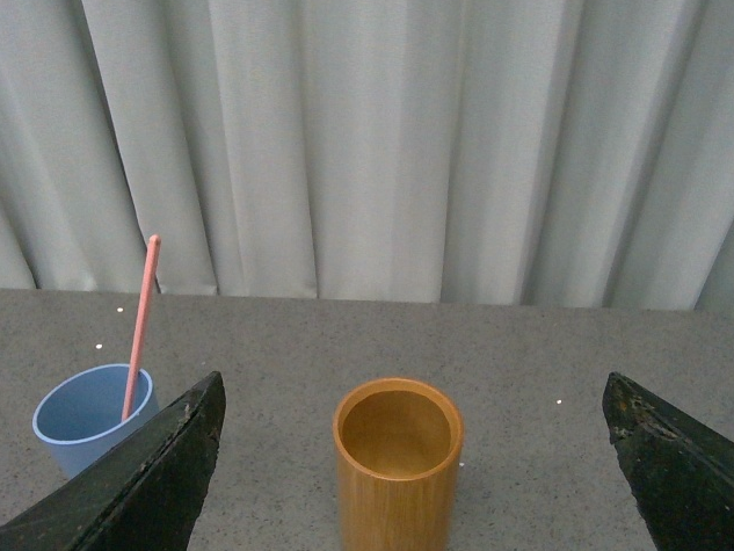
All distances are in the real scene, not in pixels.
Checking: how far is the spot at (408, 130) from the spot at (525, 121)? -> approx 13.6 cm
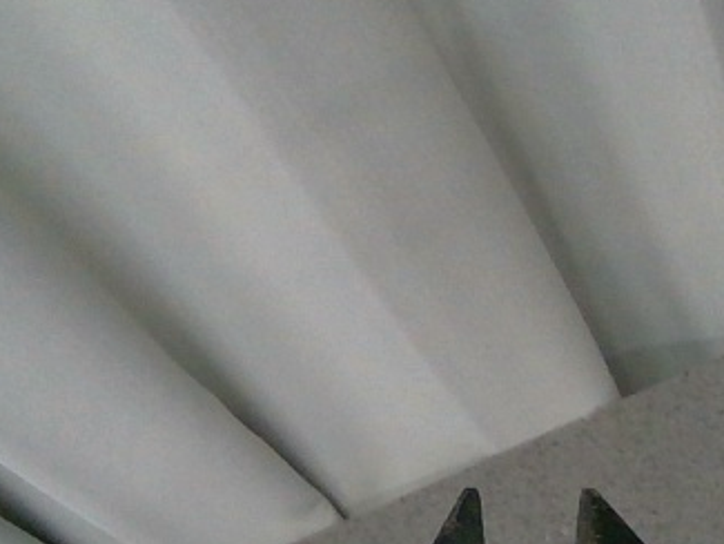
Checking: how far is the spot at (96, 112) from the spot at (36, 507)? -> approx 24.6 cm
